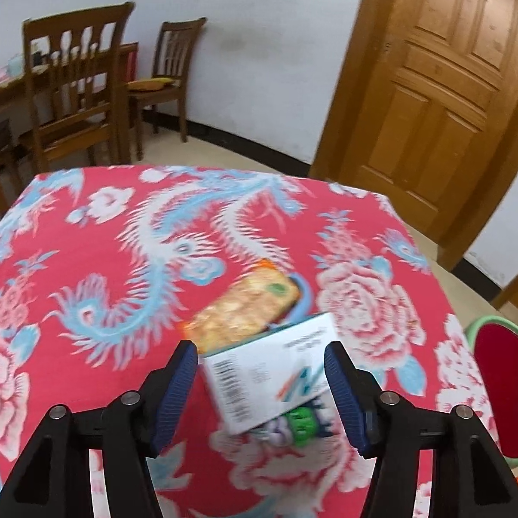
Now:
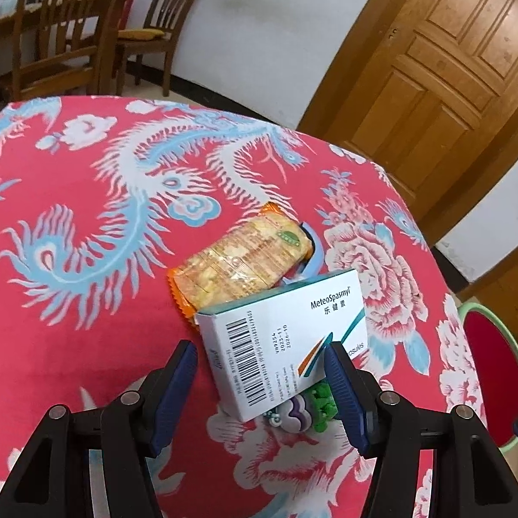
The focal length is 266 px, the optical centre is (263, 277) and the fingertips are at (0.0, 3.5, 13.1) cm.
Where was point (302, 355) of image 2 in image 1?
[281, 385]
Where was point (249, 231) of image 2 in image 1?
[243, 288]
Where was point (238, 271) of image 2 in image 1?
[234, 322]
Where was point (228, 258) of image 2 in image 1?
[225, 311]
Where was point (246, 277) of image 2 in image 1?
[240, 326]
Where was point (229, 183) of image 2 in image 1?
[232, 242]
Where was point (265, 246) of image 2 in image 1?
[255, 299]
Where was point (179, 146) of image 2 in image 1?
[188, 212]
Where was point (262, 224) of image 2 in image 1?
[255, 279]
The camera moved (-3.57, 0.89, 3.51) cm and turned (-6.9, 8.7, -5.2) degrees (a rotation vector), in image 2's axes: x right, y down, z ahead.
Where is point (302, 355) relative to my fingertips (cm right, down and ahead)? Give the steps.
Same point in image 1: (281, 385)
Lens distortion: small
With the camera's turn undone = (281, 385) rotated by (6.9, -8.7, 5.2) degrees = (233, 349)
Disparity in x = 233 − 302 = -69 px
Pixels from centre = 233 − 263 = -30 px
Depth = (focal length × move right − pixels from centre × move ahead) / disparity = (266 × (-3.57) − (-30) × 3.51) / (-69) = (-949.62 − (-105.3)) / (-69) = -844.32 / (-69) = 12.2 cm
Right of the camera ≈ 1.9 cm
Down from the camera ≈ 3.7 cm
From the fingertips = (right, down, depth) − fingertips = (1.9, 3.7, 12.2) − (0.0, 3.5, 13.1) = (1.9, 0.2, -0.9) cm
Is that point where the fingertips would close? yes
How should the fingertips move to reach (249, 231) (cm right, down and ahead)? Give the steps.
Same point in image 1: (243, 288)
Lens distortion: small
With the camera's turn undone = (243, 288) rotated by (6.9, -8.7, 5.2) degrees = (202, 252)
Disparity in x = 202 − 249 = -47 px
Pixels from centre = 202 − 263 = -61 px
Depth = (focal length × move right − pixels from centre × move ahead) / disparity = (266 × (-3.57) − (-61) × 3.51) / (-47) = (-949.62 − (-214.11)) / (-47) = -735.51 / (-47) = 15.6 cm
Right of the camera = (x − centre x) × depth / focal length = (249 − 263) × 15.6 / 266 = -0.8 cm
Down from the camera = (y − centre y) × depth / focal length = (231 − 277) × 15.6 / 266 = -2.7 cm
From the fingertips = (right, down, depth) − fingertips = (-0.8, -2.7, 15.6) − (0.0, 3.5, 13.1) = (-0.8, -6.2, 2.5) cm
Is that point where the fingertips would close? no
